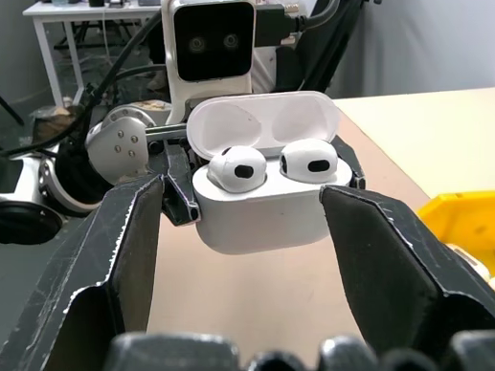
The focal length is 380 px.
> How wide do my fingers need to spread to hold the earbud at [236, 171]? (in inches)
0.7 in
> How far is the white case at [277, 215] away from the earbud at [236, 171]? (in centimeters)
2.2 cm
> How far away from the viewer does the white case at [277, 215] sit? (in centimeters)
12.6 cm
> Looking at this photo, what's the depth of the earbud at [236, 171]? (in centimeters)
11.8 cm
